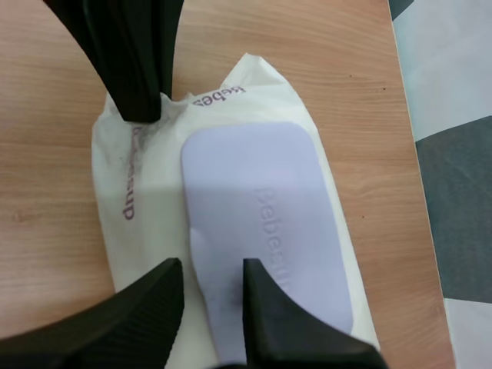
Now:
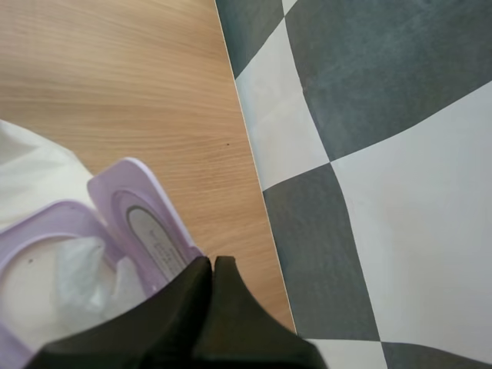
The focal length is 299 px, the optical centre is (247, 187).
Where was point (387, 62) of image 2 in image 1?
out of view
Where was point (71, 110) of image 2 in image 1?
[253, 39]
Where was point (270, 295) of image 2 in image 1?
[419, 247]
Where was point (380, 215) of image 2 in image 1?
out of view
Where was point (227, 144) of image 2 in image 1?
[384, 89]
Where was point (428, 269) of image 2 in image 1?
out of view
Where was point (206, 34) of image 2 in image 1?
out of view
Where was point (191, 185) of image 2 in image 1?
[349, 124]
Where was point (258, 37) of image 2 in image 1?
out of view
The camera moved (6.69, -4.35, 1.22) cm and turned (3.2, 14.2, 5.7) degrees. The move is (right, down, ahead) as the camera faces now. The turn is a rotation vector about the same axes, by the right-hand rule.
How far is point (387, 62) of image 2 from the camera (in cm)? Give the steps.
Same point in image 1: out of view, so can't triangulate
Depth: about 21.8 cm
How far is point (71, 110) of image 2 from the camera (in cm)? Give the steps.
Same point in image 1: (253, 39)
Lens distortion: small
With the camera's turn undone = (253, 39) rotated by (-3.2, -14.2, -5.7) degrees = (164, 59)
Shift in x = 164 - 71 = 93 px
Pixels from centre = 164 - 247 = -83 px
Depth = (focal length * move right - pixels from centre * move ahead) / shift = (299 * 6.69 - (-83) * 1.22) / 93 = (2000.31 - (-101.26)) / 93 = 2101.57 / 93 = 22.6 cm
